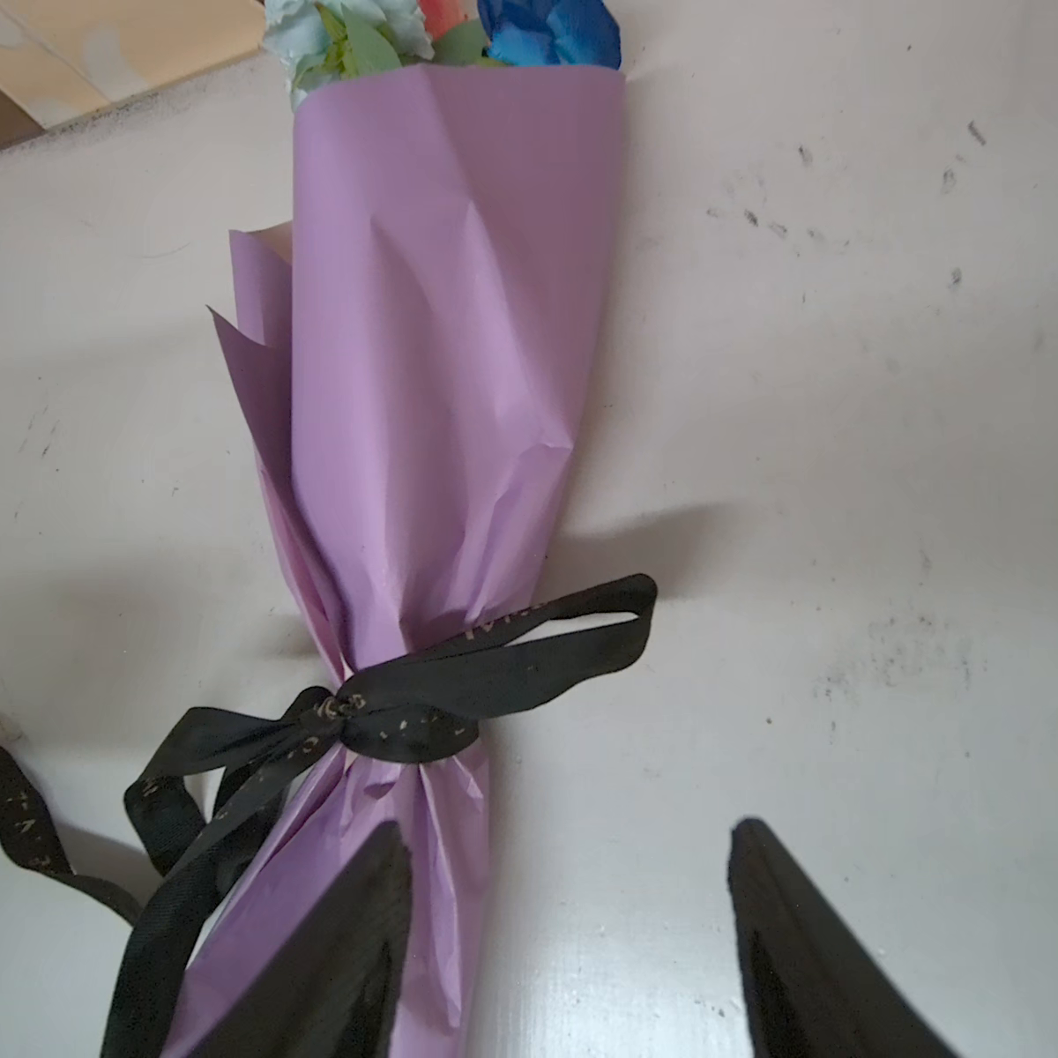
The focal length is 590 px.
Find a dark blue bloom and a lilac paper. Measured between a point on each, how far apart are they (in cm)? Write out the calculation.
Dark blue bloom: pixel (577, 41), depth ~ 28.2 cm
Lilac paper: pixel (458, 170), depth ~ 20.1 cm
Difference in the image plane ~ 10.9 cm
Depth difference = 28.2 - 20.1 = 8.1 cm
Total distance = sqrt(difference in the image plane**2 + depth difference**2) = sqrt(10.9**2 + 8.1**2) = 13.6 cm
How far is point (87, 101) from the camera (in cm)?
50.6
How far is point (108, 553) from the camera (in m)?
0.36
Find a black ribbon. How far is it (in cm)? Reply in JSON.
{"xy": [406, 711], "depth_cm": 22.0}
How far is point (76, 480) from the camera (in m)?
0.38
